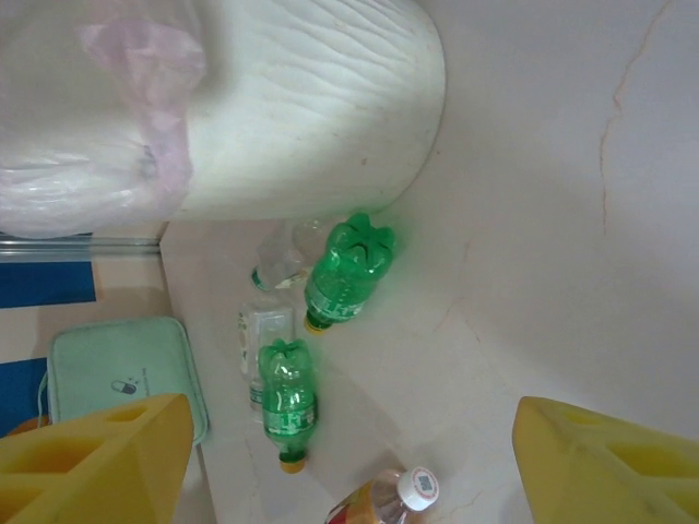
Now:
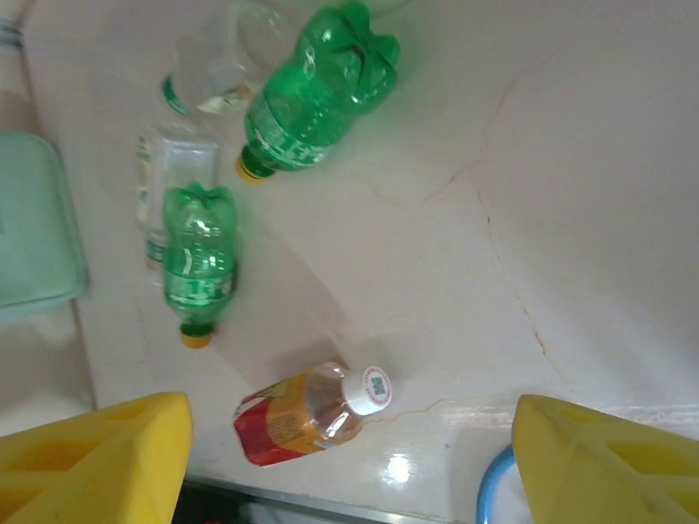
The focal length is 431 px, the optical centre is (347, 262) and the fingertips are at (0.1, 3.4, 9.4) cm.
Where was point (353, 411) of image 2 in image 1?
[410, 508]
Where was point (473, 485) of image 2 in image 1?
out of view
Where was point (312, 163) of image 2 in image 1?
[353, 315]
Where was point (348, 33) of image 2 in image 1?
[356, 234]
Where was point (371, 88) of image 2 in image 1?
[375, 264]
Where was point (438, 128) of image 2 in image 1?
[431, 278]
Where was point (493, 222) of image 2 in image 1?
[481, 340]
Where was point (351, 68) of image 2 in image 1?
[359, 255]
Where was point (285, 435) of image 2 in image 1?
out of view
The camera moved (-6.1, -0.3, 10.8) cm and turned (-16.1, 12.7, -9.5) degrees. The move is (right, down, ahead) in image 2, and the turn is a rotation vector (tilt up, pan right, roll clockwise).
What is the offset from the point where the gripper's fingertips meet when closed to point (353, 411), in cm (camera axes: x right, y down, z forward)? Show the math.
Match in image 1: (410, 508)
Lens distortion: small
Without the rotation = (410, 508) rotated by (16.1, -12.7, 9.5) degrees = (285, 365)
Shift in x = 285 − 353 = -68 px
Pixels from centre = 285 − 347 = -62 px
Depth = (focal length × move right − pixels from centre × move ahead) ÷ shift = (431 × (-6.1) − (-62) × 10.8) ÷ (-68) = (-2629.1 − (-669.6)) ÷ (-68) = -1959.5 ÷ (-68) = 28.8 cm
Right of the camera = (x − centre x) × depth ÷ focal length = (353 − 347) × 28.8 ÷ 431 = 0.4 cm
Down from the camera = (y − centre y) × depth ÷ focal length = (411 − 262) × 28.8 ÷ 431 = 10.0 cm
From the fingertips = (right, down, depth) − fingertips = (0.4, 10.0, 28.8) − (0.1, 3.4, 9.4) = (0.3, 6.6, 19.4) cm
Would the fingertips close on that exact spot? no
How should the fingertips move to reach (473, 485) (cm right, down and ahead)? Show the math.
Match in image 1: out of view, so can't triangulate
Depth by eye ≈ 27.9 cm
Right of the camera ≈ 8.3 cm
Down from the camera ≈ 14.6 cm
From the fingertips = (right, down, depth) − fingertips = (8.3, 14.6, 27.9) − (0.1, 3.4, 9.4) = (8.2, 11.2, 18.5) cm
Would the fingertips close on that exact spot? no
